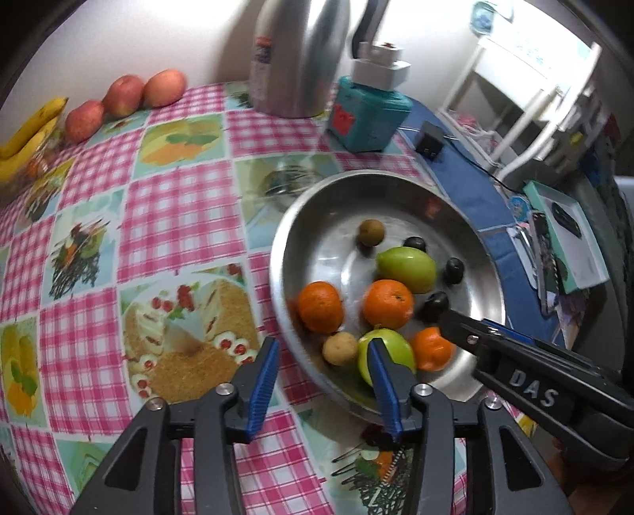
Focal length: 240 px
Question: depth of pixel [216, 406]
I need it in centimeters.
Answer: Roughly 6.3 cm from the viewpoint.

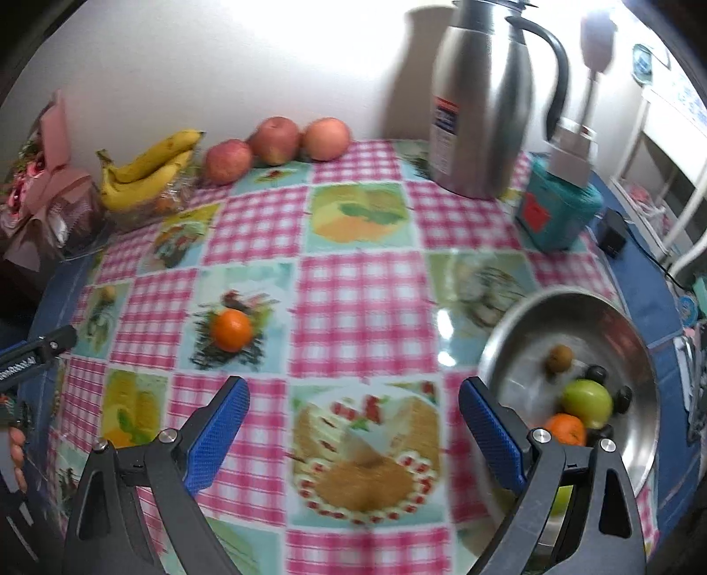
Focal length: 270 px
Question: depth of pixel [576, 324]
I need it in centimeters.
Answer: Roughly 19.7 cm from the viewpoint.

